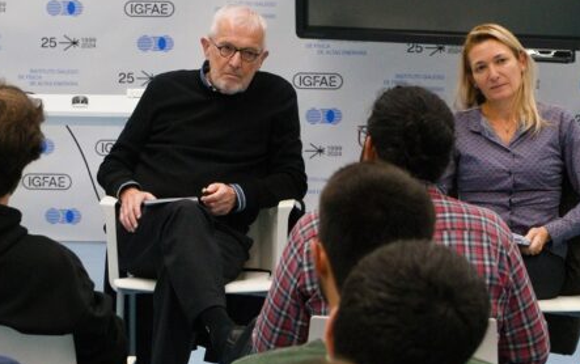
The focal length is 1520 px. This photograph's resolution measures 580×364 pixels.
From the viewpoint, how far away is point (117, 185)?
15.5 feet

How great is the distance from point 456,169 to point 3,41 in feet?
10.3

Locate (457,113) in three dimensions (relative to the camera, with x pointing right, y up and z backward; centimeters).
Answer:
(53, 22, -488)

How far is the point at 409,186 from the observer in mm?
2569

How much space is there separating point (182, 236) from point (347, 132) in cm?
286

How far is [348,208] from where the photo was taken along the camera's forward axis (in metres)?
2.54

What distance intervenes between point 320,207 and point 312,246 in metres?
0.40

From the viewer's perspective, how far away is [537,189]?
15.3 ft

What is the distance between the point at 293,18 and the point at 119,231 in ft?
8.89

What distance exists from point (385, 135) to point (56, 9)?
3925 millimetres

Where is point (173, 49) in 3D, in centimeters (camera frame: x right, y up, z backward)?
(-55, 63, -714)

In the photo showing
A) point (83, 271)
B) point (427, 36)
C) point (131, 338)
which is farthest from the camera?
point (427, 36)

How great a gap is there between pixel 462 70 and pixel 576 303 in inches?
34.9

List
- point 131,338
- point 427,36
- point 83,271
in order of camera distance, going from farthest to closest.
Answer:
point 427,36, point 131,338, point 83,271

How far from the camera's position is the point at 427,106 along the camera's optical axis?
3.49 m

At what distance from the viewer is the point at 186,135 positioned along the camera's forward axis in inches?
192

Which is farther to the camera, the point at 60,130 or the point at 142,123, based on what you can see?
the point at 60,130

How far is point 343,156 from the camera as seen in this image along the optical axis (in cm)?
713

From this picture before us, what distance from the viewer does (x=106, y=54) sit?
7167 millimetres

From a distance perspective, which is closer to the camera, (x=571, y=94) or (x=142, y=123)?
(x=142, y=123)

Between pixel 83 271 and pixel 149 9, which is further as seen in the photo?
pixel 149 9

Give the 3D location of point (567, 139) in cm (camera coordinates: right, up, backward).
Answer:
(85, 13, -470)

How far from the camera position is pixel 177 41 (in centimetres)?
713
